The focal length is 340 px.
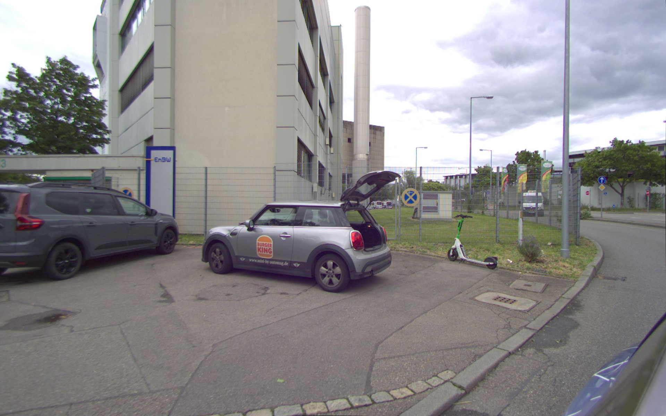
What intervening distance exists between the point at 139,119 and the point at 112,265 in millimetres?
12104

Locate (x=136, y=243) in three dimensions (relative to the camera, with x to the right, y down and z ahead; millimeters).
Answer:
(-4289, 843, 7706)

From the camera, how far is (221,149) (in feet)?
45.7

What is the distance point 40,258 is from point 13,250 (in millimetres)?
363

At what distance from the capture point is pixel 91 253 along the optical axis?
21.2ft

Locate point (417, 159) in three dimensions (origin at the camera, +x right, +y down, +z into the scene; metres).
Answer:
(16.80, -8.02, 65.21)

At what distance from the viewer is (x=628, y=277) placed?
7124mm

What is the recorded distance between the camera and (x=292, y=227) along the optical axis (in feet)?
19.4

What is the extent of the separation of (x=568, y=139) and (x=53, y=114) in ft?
107

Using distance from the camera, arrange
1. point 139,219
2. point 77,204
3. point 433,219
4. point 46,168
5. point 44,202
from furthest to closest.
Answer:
point 433,219 > point 46,168 > point 139,219 > point 77,204 > point 44,202

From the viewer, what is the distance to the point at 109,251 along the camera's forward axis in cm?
699

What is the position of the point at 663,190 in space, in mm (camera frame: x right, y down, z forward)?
(50950, -1955, 52316)

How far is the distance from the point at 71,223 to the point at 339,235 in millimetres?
4794

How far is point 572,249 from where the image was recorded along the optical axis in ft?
33.3

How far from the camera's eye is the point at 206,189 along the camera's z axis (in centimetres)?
1222

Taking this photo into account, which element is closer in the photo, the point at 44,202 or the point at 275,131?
the point at 44,202

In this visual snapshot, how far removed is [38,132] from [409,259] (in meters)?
32.2

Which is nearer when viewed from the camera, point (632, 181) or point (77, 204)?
point (77, 204)

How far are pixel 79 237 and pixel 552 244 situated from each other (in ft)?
41.3

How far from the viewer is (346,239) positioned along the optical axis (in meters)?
5.41

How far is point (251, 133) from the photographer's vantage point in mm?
13859

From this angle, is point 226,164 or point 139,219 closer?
point 139,219

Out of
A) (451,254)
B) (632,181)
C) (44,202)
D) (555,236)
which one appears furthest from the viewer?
(632,181)
